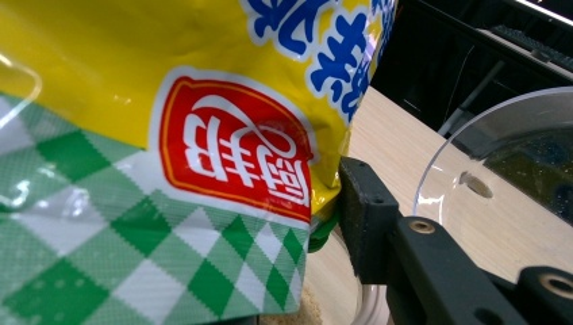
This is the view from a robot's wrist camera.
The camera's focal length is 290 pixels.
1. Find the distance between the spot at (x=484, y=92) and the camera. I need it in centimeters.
142.7 cm
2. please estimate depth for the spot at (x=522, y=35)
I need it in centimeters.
126.9 cm
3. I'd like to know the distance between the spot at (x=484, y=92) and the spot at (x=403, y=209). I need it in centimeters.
145.2 cm
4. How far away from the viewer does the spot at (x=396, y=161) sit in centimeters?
38.9 cm
